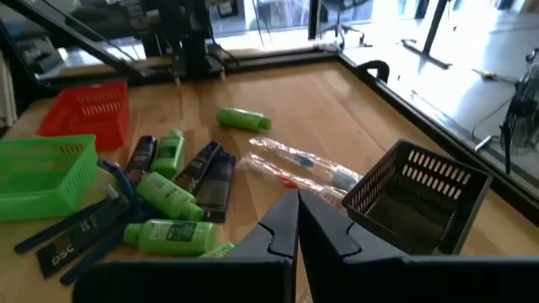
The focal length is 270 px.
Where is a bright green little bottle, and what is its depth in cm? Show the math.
Location: (167, 164)
Edge pixels: (157, 149), (183, 157)
Size in pixels = √((183 - 157)² + (157 - 149)²) = 27 px
Actual size ≈ 4.1 cm
Distance = focal length × actual size / size in pixels = 270 × 4.1 / 27 = 41.0 cm
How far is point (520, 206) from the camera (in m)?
0.342
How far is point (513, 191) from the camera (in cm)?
35.0
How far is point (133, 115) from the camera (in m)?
0.536
